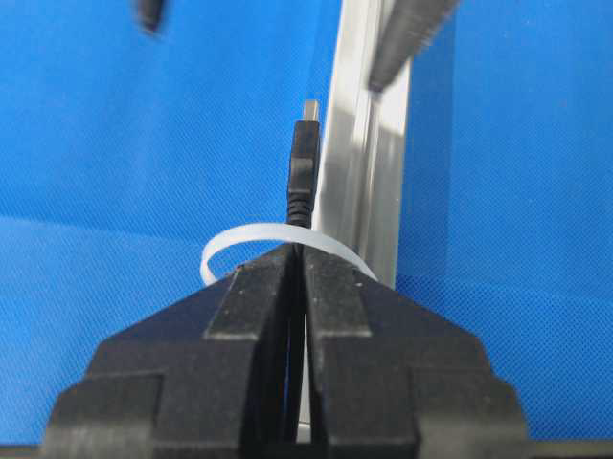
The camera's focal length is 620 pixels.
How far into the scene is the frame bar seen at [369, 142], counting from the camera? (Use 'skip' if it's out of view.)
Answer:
about 23 cm
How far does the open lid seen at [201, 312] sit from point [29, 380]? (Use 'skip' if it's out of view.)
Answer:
skip
